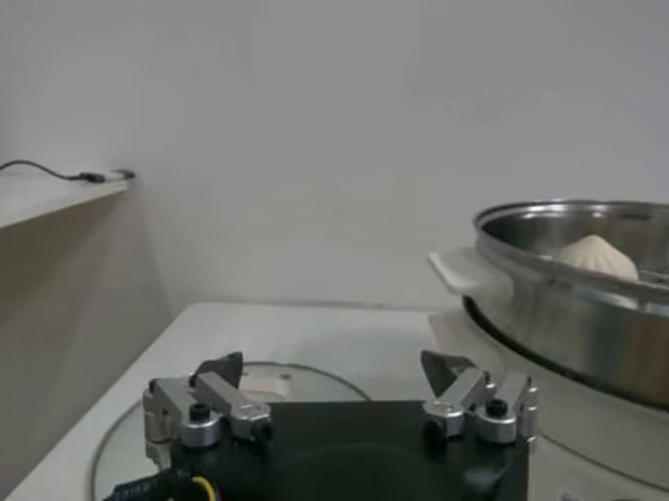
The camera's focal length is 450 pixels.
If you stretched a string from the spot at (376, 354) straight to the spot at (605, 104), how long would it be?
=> 18.4 inches
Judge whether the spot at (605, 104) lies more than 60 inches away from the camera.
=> no
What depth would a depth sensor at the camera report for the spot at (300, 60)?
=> 25.6 inches
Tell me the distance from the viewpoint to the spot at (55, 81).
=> 26.9 inches
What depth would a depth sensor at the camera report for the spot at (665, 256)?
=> 18.1 inches
